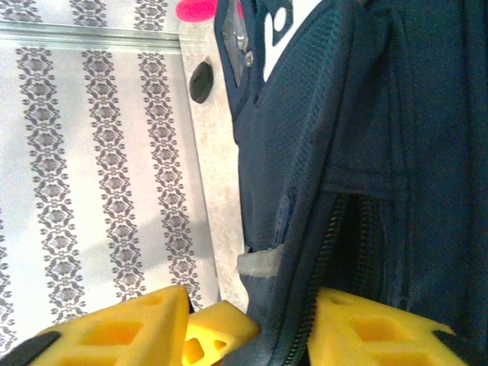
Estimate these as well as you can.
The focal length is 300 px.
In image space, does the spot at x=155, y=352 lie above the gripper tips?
no

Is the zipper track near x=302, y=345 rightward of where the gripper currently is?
yes

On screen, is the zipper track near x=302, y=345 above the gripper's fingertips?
no

